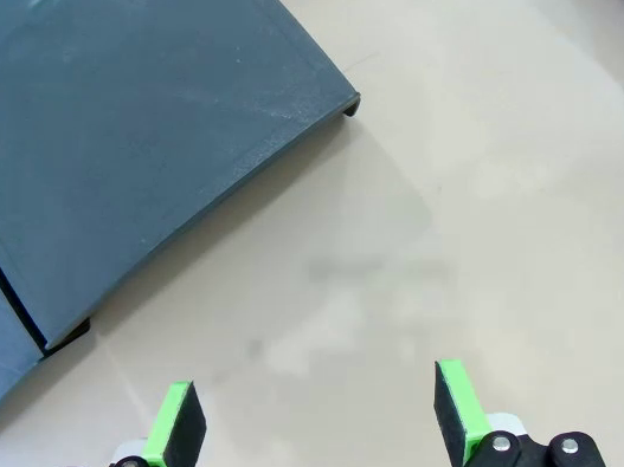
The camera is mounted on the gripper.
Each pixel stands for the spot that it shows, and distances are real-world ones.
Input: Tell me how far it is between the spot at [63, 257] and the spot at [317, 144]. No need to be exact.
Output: 160 mm
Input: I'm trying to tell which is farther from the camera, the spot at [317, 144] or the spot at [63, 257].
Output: the spot at [317, 144]
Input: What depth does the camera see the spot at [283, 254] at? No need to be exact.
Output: 252 mm
